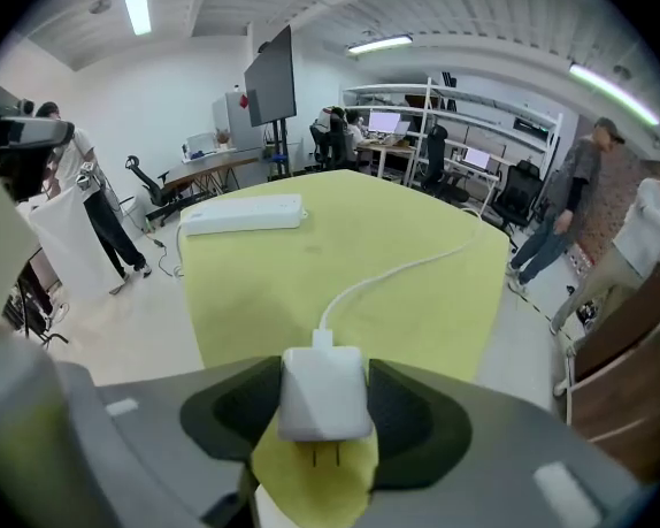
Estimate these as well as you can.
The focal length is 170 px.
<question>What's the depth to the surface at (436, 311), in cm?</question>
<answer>16.4 centimeters</answer>
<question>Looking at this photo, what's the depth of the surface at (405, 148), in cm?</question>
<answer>228.8 centimeters</answer>
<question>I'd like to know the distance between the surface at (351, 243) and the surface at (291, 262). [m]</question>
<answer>0.092 meters</answer>
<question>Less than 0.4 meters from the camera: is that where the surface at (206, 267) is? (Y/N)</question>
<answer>Y</answer>
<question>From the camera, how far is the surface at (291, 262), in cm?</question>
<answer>21.2 centimeters</answer>
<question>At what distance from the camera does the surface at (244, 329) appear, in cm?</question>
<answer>14.1 centimeters</answer>
